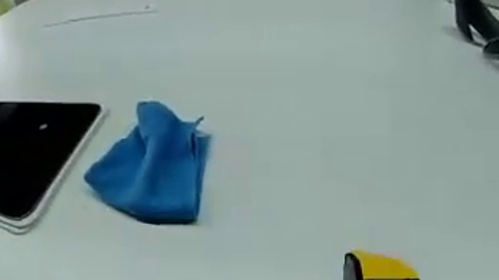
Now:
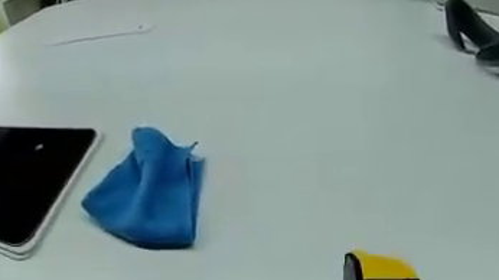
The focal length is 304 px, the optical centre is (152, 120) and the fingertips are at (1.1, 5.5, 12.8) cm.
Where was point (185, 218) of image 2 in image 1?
[189, 194]
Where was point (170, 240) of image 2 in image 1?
[174, 215]
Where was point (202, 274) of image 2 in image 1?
[205, 254]
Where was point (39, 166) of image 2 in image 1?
[43, 144]
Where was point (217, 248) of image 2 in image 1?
[221, 228]
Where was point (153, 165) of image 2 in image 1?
[157, 139]
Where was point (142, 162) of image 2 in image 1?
[146, 137]
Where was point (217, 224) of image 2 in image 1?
[221, 203]
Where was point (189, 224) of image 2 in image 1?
[193, 200]
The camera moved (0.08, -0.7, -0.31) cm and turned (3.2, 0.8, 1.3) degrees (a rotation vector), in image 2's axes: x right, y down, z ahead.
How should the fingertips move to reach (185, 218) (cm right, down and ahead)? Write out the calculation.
In image 1: (189, 194)
Lens distortion: small
With the camera's turn undone = (189, 194) rotated by (-3.2, -0.8, -1.3) degrees = (187, 211)
Disparity in y = 211 - 218 = -7 px, too small to triangulate
Depth: about 20.5 cm
Right of the camera: about 2.3 cm
Down from the camera: about 6.9 cm
Offset = (right, down, depth) - fingertips = (2.3, 6.9, 20.5) - (1.1, 5.5, 12.8) = (1.2, 1.4, 7.7) cm
Between the fingers? no
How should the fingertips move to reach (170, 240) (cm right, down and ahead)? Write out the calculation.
In image 1: (174, 215)
Lens distortion: small
With the camera's turn undone = (174, 215) rotated by (-3.2, -0.8, -1.3) degrees = (173, 233)
Disparity in y = 233 - 240 = -7 px, too small to triangulate
Depth: about 19.7 cm
Right of the camera: about 1.3 cm
Down from the camera: about 8.3 cm
Offset = (right, down, depth) - fingertips = (1.3, 8.3, 19.7) - (1.1, 5.5, 12.8) = (0.2, 2.8, 6.9) cm
Between the fingers? no
